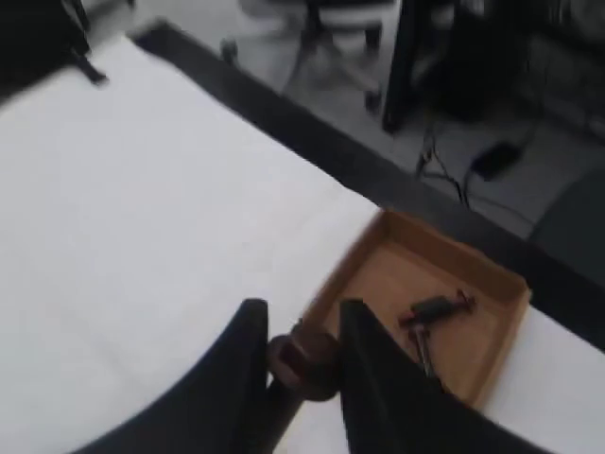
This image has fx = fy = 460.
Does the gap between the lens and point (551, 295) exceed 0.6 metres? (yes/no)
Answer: no
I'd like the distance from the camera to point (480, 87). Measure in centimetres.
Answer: That's 154.4 centimetres.
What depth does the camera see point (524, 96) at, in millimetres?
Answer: It's 1761 millimetres away.
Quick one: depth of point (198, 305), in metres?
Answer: About 0.453 metres.
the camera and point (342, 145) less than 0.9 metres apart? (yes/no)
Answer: yes
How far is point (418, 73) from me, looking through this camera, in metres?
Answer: Depth: 1.714 metres.
